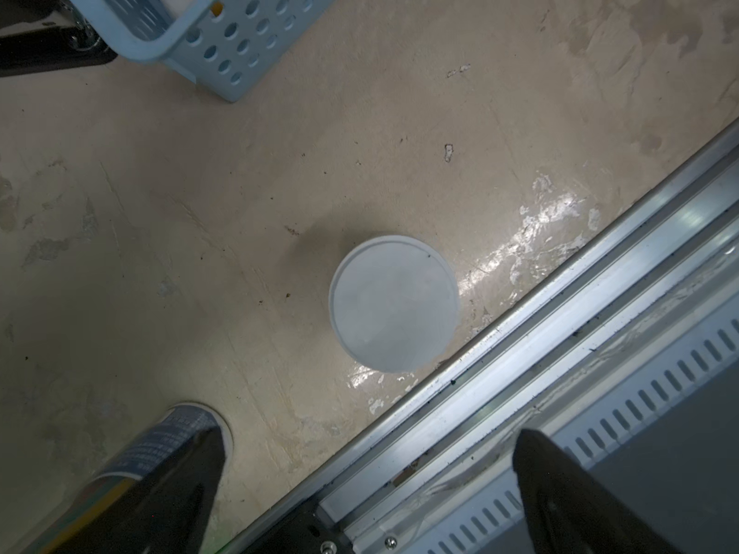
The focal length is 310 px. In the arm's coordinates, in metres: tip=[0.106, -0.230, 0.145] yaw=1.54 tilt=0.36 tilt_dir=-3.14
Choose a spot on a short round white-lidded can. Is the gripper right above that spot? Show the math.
Short round white-lidded can: pixel (395, 303)
Going straight down, the gripper lands at: (374, 364)
Gap right in the image ≈ 0.010 m
Gap up in the image ≈ 0.029 m
Image right, in the arm's axes = (cos(yaw), sin(yaw)) = (cos(1.54), sin(1.54)) = (0.031, 1.000)
Image up, in the arm's axes = (-sin(yaw), cos(yaw)) = (-1.000, 0.031)
Move = gap right · image right + gap up · image up = 0.010 · (0.031, 1.000) + 0.029 · (-1.000, 0.031) = (-0.029, 0.011) m
Goal = tip + move = (0.106, -0.230) + (-0.029, 0.011) = (0.077, -0.219) m
Length of the move = √((-0.029)² + 0.011²) = 0.031 m
Lined up (within 0.02 m)? 0.031 ≥ 0.02, so no
